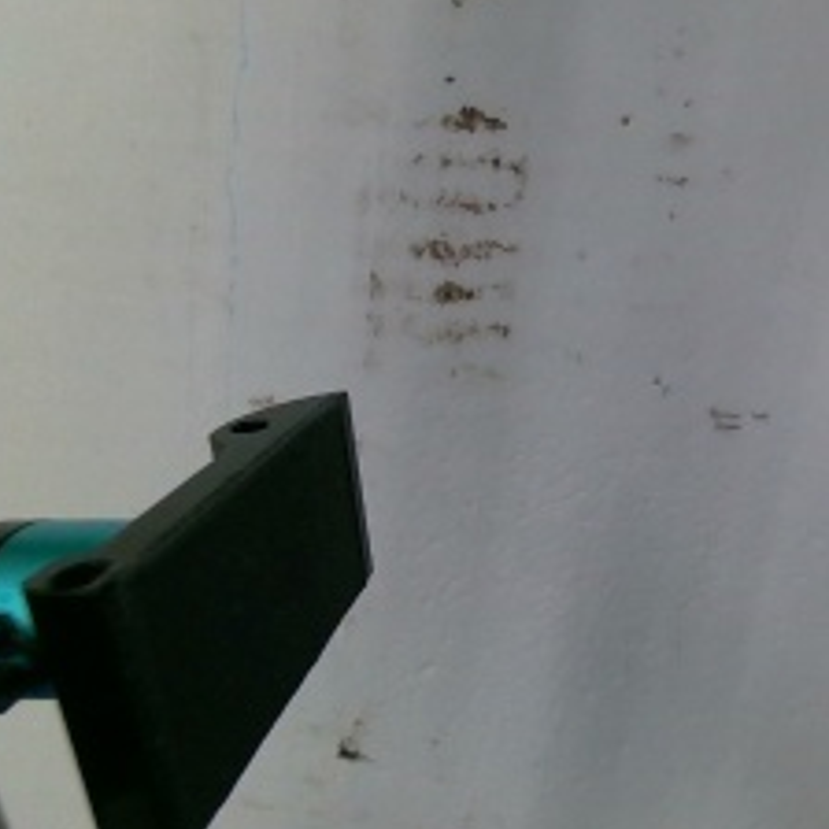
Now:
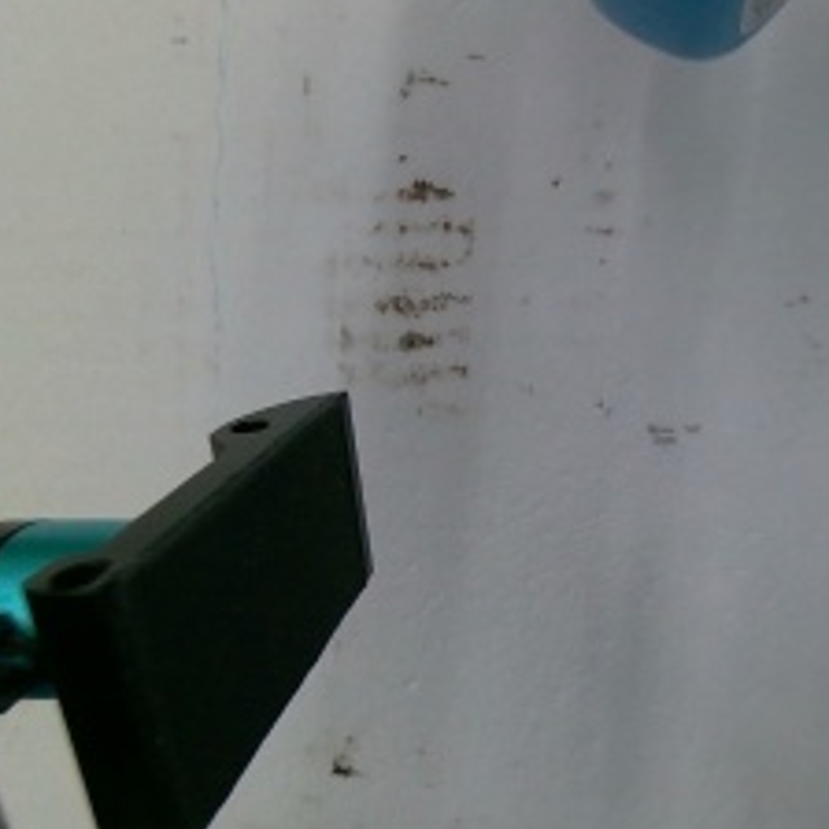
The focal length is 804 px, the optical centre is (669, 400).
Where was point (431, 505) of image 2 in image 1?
[460, 478]
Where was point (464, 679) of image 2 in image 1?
[485, 669]
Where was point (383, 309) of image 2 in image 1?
[418, 253]
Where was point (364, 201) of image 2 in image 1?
[404, 127]
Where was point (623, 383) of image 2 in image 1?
[685, 358]
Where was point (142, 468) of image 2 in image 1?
[147, 412]
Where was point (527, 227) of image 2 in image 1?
[588, 170]
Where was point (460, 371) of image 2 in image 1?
[501, 332]
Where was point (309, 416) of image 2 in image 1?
on the gripper
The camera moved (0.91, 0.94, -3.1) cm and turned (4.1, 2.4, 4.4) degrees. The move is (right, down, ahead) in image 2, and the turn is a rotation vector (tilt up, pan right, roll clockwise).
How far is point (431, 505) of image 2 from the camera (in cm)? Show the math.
Same point in image 1: (460, 478)
Lens distortion: small
Corrected for the turn = (460, 478) rotated by (-4.1, -2.4, -4.4) degrees = (430, 555)
Shift in y = 555 - 505 = 50 px
Pixels from centre = 555 - 400 = 155 px
Depth = (focal length × move down - pixels from centre × move ahead) / shift = (804 × 0.94 - 155 × (-3.1)) / 50 = (755.76 - (-480.5)) / 50 = 1236.26 / 50 = 24.7 cm
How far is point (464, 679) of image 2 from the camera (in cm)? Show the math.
Same point in image 1: (485, 669)
Lens distortion: small
Corrected for the turn = (485, 669) rotated by (-4.1, -2.4, -4.4) degrees = (468, 753)
Shift in y = 753 - 679 = 74 px
Pixels from centre = 753 - 400 = 353 px
Depth = (focal length × move down - pixels from centre × move ahead) / shift = (804 × 0.94 - 353 × (-3.1)) / 74 = (755.76 - (-1094.3)) / 74 = 1850.06 / 74 = 25.0 cm
